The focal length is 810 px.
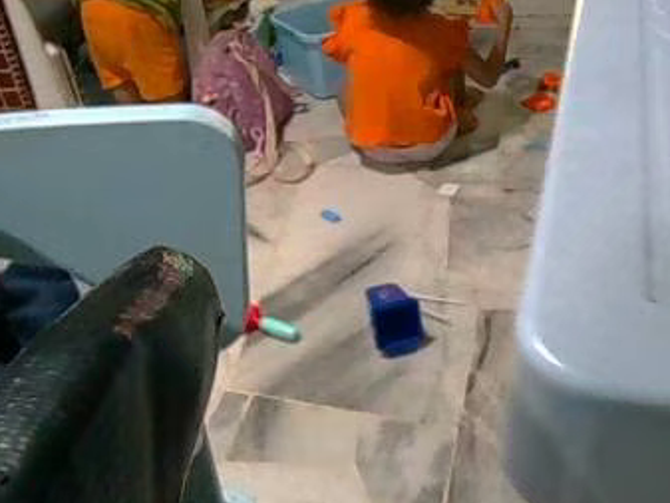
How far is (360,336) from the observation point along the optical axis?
1.250 meters

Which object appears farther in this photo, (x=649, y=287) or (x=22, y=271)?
(x=22, y=271)

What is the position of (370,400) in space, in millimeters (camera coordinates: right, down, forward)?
(53, 213, 1149)

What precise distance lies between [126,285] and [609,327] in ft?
0.364

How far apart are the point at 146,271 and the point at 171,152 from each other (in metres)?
0.455

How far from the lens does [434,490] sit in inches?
40.21

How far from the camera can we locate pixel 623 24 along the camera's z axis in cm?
32.7

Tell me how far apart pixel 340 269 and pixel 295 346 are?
0.616 feet

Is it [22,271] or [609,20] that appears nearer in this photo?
[609,20]

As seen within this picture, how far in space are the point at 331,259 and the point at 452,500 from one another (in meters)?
0.520

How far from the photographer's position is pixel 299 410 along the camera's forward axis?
1155 mm

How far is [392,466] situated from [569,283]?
0.924 metres

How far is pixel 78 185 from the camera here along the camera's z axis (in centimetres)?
54.9

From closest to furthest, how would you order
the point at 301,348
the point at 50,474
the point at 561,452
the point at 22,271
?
the point at 50,474 → the point at 561,452 → the point at 22,271 → the point at 301,348

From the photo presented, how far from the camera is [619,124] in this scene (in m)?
0.249

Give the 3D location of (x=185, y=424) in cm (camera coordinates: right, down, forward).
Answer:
(-1.7, 2.0, 9.4)

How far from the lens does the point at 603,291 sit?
0.575 feet

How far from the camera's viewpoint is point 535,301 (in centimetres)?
17.3

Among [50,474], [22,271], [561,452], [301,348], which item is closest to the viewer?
[50,474]

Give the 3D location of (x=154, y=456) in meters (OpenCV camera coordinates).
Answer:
(-0.018, 0.021, 0.083)

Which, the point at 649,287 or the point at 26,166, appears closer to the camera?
the point at 649,287

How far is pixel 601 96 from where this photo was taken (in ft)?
0.872

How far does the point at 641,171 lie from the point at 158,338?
17.9 centimetres
